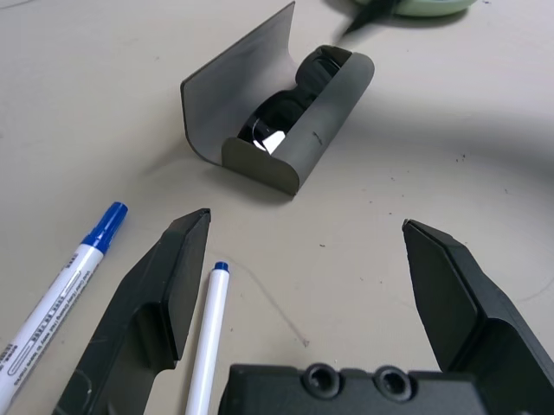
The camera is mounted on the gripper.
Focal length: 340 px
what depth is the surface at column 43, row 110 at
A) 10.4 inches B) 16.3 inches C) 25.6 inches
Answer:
A
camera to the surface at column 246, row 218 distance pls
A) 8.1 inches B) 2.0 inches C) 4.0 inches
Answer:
A
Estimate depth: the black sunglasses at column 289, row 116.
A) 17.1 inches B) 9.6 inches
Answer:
B
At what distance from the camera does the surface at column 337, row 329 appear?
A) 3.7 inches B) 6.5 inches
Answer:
B
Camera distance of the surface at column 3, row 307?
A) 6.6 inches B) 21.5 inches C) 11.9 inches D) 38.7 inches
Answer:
A
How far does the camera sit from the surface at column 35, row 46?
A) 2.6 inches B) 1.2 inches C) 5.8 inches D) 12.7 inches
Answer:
D
